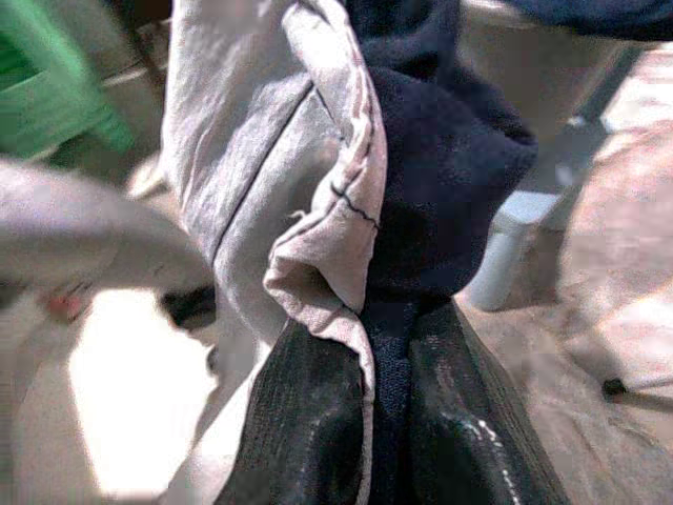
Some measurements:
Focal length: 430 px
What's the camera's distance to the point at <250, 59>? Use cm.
8.5 centimeters

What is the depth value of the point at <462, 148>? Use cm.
7.0 centimeters

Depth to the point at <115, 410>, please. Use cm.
84.9 centimeters

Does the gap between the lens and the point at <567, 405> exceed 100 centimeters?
no

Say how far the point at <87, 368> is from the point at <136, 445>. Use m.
0.212 meters

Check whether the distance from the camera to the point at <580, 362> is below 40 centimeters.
no

